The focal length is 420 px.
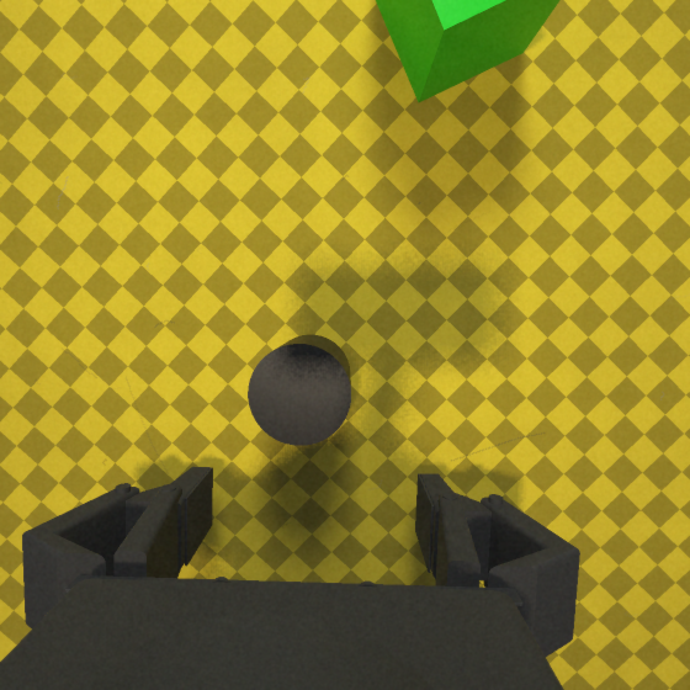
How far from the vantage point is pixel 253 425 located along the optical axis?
17.8 cm

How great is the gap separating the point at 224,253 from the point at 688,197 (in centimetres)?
18.6

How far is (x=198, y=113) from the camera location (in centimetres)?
16.6

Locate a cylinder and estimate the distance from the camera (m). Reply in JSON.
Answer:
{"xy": [301, 391], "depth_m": 0.134}

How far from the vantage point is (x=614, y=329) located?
17.3cm

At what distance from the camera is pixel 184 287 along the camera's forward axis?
17.3 cm

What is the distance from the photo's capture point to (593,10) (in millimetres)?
162

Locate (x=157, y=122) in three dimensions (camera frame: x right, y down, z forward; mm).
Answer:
(-74, -87, 167)

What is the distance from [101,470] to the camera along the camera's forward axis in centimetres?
18.0

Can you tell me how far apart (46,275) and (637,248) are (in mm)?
239

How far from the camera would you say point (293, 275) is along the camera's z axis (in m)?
0.172

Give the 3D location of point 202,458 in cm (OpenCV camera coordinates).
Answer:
(-6.0, 4.8, 17.9)

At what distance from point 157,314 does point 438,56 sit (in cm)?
13.9

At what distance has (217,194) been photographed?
0.169 meters

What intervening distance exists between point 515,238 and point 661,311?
6.7cm
